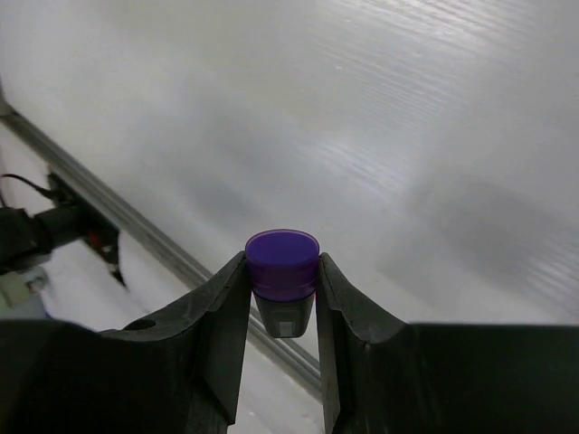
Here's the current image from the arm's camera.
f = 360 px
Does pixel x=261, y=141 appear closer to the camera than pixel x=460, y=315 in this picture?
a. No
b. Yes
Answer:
a
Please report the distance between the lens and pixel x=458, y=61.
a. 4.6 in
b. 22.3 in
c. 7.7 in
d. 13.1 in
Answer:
c
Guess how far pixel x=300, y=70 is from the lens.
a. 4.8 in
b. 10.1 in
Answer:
b
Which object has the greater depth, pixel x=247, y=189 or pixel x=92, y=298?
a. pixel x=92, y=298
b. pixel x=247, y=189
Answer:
a
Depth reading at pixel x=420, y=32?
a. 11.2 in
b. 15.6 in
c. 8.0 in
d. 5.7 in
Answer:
c
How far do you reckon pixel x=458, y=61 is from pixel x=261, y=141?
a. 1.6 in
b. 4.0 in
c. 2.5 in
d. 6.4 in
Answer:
d
